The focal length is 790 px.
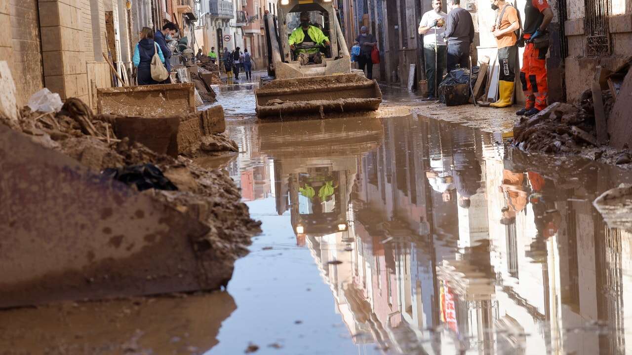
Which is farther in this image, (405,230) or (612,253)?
(405,230)

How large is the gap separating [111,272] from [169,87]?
785 cm

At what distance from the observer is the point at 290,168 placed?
7.68 metres

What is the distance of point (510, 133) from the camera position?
9.35 metres

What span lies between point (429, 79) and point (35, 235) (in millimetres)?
14201

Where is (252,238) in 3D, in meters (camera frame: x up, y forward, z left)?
(-0.38, 4.89, 0.39)

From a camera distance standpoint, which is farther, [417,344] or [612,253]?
[612,253]

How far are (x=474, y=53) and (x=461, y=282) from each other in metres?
13.8

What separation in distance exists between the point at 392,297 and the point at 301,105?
31.0 ft

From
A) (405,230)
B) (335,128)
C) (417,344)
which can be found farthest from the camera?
(335,128)

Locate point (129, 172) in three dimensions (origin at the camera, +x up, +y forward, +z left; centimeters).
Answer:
(3, 464, 110)

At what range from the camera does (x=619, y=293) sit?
3514 mm

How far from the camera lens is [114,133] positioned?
6812 millimetres

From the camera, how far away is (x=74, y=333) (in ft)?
10.9

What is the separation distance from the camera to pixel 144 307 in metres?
3.61

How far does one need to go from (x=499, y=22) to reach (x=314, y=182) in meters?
7.43

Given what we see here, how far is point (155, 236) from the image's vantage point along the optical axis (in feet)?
12.3

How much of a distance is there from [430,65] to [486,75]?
3.05 metres

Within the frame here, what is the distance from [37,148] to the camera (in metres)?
3.75

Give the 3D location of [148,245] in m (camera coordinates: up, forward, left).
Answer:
(-0.32, 3.77, 0.80)

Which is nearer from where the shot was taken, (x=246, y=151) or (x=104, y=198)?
(x=104, y=198)

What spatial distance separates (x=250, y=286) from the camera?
392 centimetres

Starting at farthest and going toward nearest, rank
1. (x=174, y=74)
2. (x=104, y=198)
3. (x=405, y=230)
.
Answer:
(x=174, y=74)
(x=405, y=230)
(x=104, y=198)
